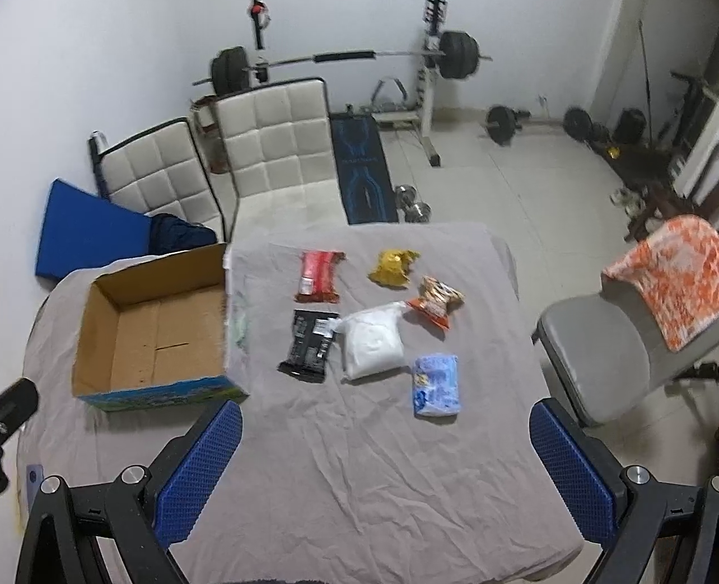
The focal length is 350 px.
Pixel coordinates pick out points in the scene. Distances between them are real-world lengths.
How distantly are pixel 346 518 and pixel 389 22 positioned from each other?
2.308 m

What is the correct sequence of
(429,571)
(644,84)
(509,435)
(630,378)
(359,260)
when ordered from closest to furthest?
(429,571)
(509,435)
(359,260)
(630,378)
(644,84)

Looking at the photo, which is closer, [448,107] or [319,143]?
[319,143]

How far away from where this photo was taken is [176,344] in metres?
0.579

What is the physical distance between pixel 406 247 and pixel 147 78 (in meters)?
1.495

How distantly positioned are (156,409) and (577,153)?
289.7 centimetres

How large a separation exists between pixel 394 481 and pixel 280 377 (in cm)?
24.2

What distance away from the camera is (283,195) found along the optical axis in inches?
48.75

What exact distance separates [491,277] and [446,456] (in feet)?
1.130

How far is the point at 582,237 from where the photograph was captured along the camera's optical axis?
162.8cm

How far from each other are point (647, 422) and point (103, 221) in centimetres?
220.8

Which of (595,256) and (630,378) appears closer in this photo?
(630,378)

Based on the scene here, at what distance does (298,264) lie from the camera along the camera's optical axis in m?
0.662

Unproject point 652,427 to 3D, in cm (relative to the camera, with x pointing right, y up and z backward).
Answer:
(127.2, -59.3, -101.3)

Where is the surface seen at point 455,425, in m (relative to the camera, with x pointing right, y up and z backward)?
(0.144, -0.202, -0.481)

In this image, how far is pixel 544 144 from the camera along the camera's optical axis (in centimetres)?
216.4

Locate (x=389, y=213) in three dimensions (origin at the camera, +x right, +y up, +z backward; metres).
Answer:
(0.137, 0.369, -1.580)

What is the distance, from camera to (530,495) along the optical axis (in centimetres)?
40.5

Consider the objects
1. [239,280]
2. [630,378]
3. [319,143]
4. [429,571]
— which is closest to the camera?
[429,571]

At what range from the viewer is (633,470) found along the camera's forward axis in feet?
0.201

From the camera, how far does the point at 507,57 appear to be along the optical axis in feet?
6.038

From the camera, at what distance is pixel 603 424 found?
0.719 metres
